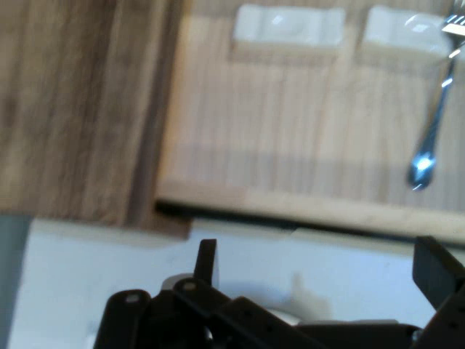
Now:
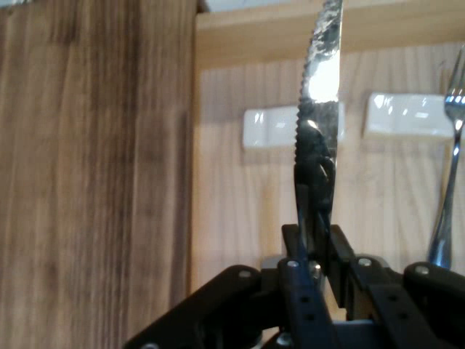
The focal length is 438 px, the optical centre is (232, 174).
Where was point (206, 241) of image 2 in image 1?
[180, 134]
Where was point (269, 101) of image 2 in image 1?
[269, 1]
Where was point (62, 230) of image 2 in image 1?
[27, 68]
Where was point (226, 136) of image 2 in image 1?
[217, 31]
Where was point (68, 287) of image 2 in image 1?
[25, 126]
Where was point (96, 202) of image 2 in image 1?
[72, 43]
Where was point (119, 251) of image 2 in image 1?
[89, 95]
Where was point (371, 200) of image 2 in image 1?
[358, 110]
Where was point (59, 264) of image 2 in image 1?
[18, 101]
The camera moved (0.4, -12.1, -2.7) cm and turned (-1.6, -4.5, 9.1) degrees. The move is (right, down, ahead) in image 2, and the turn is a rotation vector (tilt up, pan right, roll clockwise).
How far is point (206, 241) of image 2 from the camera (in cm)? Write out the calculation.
Same point in image 1: (180, 134)
Lens distortion: small
With the camera's turn undone = (180, 134) rotated by (1.6, 4.5, -9.1) degrees = (208, 128)
Disparity in y = 128 - 241 = -113 px
Pixels from centre = 128 - 174 = -46 px
Depth = (focal length · move down - pixels from centre · move ahead) / disparity = (438 · (-12.1) - (-46) · (-2.7)) / (-113) = (-5299.8 - 124.2) / (-113) = -5424 / (-113) = 48.0 cm
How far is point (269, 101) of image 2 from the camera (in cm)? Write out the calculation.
Same point in image 1: (269, 1)
Lens distortion: small
With the camera's turn undone = (269, 1) rotated by (1.6, 4.5, -9.1) degrees = (275, -21)
Disparity in y = -21 - 101 = -122 px
Pixels from centre = -21 - 174 = -195 px
Depth = (focal length · move down - pixels from centre · move ahead) / disparity = (438 · (-12.1) - (-195) · (-2.7)) / (-122) = (-5299.8 - 526.5) / (-122) = -5826.3 / (-122) = 47.8 cm
